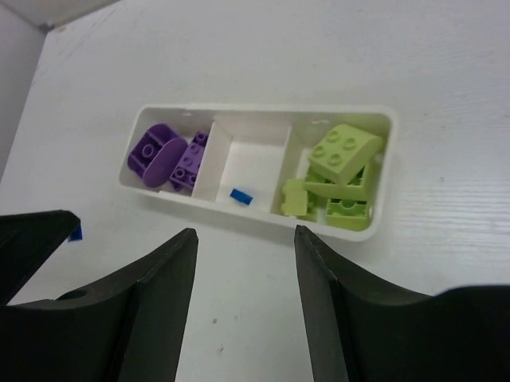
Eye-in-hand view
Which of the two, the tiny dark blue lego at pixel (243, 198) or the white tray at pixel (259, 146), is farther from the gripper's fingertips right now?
white tray

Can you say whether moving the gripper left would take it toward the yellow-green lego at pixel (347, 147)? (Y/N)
N

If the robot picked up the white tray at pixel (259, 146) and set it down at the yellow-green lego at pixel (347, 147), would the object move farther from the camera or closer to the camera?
closer

